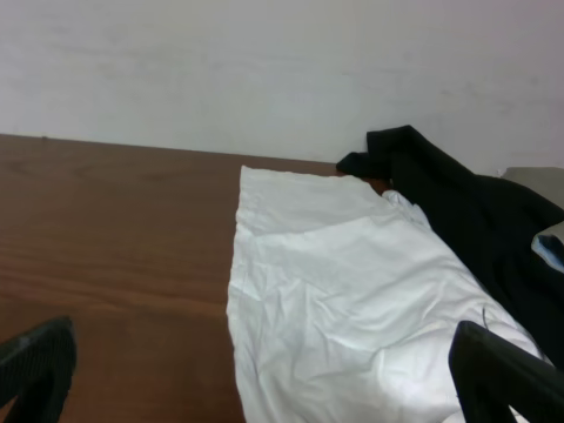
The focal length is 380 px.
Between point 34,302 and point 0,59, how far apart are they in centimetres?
42.1

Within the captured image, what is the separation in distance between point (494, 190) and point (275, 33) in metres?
0.352

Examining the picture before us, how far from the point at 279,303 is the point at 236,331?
0.049 metres

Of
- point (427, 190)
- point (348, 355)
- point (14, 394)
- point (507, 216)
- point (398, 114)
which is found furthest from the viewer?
point (398, 114)

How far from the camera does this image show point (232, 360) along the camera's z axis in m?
0.282

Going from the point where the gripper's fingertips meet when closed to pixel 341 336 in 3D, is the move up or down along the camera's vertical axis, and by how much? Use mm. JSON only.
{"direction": "down", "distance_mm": 67}

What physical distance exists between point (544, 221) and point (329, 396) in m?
0.318

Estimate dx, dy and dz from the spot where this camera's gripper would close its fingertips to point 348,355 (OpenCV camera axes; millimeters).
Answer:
(56, 77, 203)

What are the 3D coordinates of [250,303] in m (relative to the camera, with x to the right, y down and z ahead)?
(-0.028, 0.080, 0.332)

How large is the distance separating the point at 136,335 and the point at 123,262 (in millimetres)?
93

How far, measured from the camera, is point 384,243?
1.378ft

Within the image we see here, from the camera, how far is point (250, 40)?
530 mm

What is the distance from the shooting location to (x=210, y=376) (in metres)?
0.268

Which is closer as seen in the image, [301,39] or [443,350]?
[443,350]

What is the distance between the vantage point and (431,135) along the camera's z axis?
61.2cm

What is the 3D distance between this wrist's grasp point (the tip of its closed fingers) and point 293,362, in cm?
20.7

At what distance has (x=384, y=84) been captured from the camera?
0.569 meters

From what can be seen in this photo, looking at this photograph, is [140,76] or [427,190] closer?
[427,190]

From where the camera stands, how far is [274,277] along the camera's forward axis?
0.365 meters

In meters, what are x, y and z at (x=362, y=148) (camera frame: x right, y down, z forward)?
(0.129, -0.101, 0.619)

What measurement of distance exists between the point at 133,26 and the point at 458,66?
46.5 centimetres

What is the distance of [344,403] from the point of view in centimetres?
26.3

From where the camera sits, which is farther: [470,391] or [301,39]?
[301,39]

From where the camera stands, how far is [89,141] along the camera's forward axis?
593 millimetres

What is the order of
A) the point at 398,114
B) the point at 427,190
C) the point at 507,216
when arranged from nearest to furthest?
the point at 507,216 → the point at 427,190 → the point at 398,114

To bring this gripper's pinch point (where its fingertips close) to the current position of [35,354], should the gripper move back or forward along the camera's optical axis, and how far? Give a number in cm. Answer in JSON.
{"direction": "back", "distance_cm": 1.8}

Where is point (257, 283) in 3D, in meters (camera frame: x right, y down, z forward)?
(-0.023, 0.067, 0.354)
